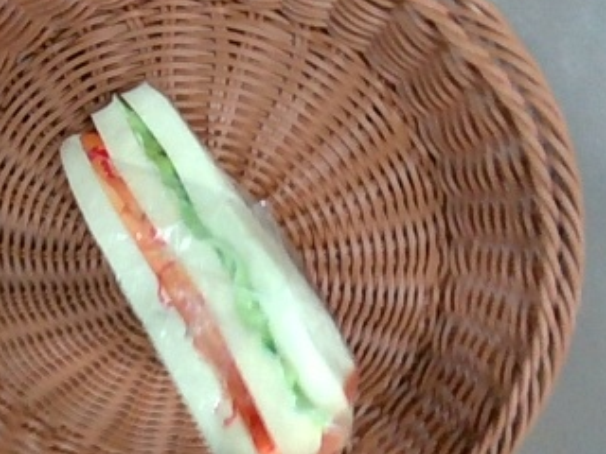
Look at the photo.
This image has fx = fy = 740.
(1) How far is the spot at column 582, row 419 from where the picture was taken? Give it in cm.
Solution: 37.1 cm.
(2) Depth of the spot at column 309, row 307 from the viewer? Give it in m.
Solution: 0.238 m.
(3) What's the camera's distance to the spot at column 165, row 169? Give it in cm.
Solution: 26.2 cm.
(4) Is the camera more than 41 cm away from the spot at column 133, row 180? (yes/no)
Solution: No.
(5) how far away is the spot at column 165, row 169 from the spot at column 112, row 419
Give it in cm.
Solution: 14.1 cm.
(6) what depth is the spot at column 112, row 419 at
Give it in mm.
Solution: 336 mm.
